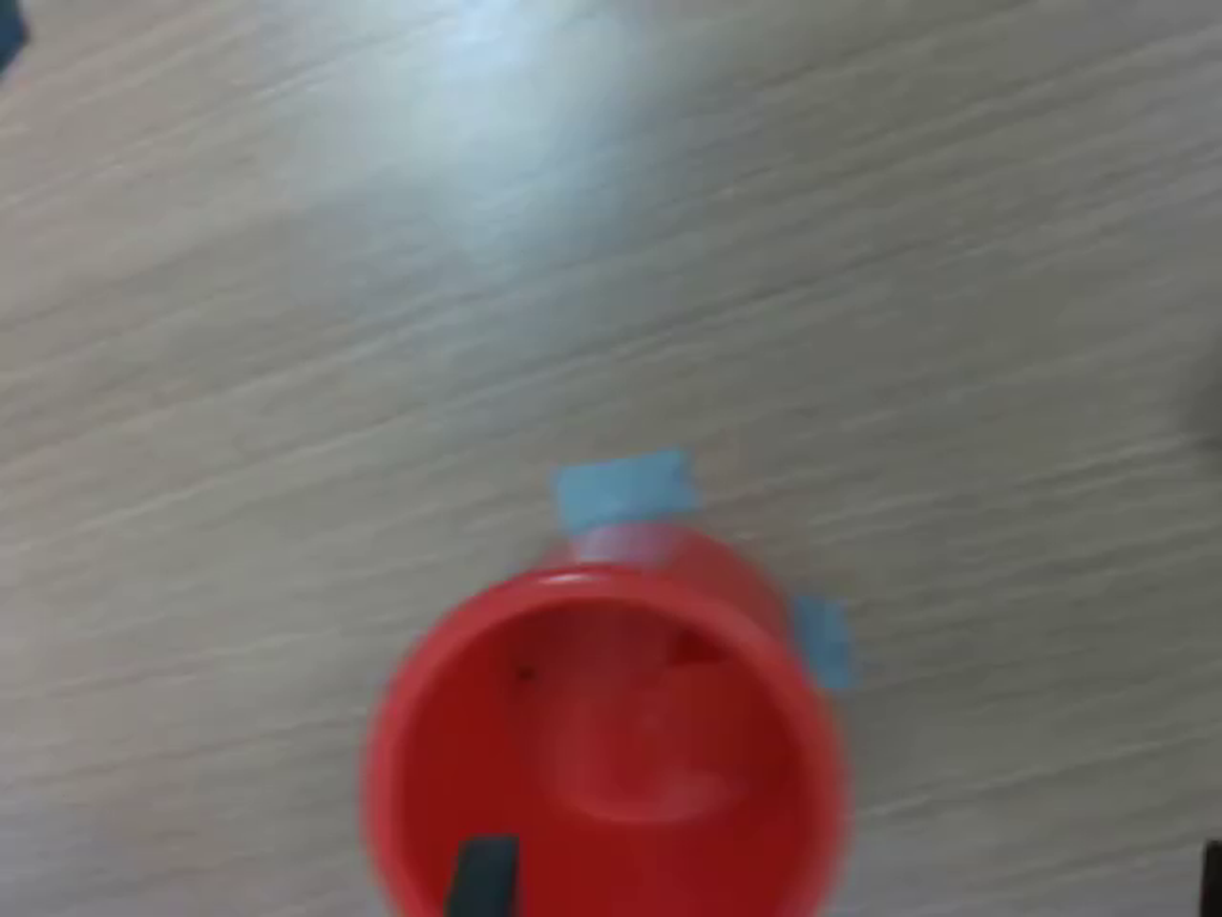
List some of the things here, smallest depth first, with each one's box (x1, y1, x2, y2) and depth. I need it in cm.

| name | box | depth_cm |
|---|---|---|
| blue tape piece | [554, 449, 701, 535] | 29.0 |
| blue tape piece | [790, 596, 855, 693] | 29.1 |
| red plastic cup | [365, 523, 846, 917] | 29.5 |

